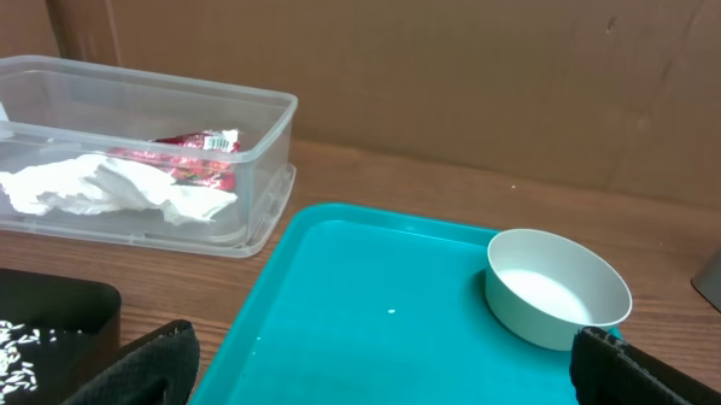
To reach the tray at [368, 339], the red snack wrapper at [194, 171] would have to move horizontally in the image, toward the right.
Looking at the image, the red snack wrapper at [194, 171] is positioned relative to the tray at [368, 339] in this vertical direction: up.
